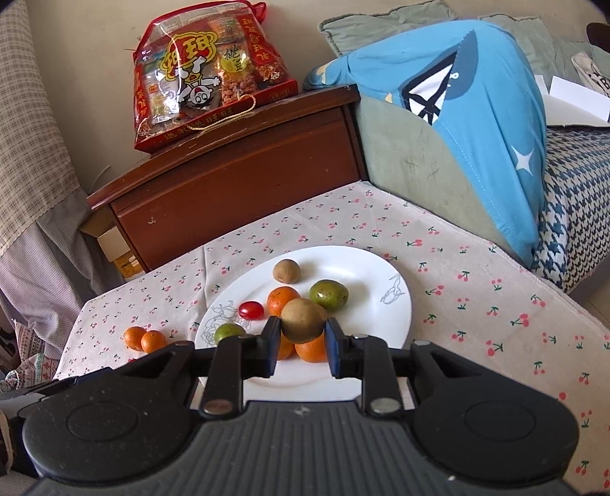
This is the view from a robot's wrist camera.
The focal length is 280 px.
(1) From the camera, how far is pixel [487, 319] in centimetres?
Solution: 19.1 cm.
(2) From the camera, how far is pixel [220, 382] in centimetres?
Solution: 6.7 cm.
(3) From the camera, how far is pixel [191, 23] in centimetres?
Solution: 43.8 cm.
(4) From the camera, how far is pixel [189, 151] in centimetres?
Solution: 38.9 cm.
(5) From the camera, how far is pixel [450, 212] in centimetres?
Solution: 28.9 cm.
(6) From the camera, how far is pixel [378, 317] in centimetres?
Solution: 22.6 cm.
(7) Where along the depth axis is pixel [255, 208], counting from the camera in centimetres?
Solution: Depth: 47.3 cm.
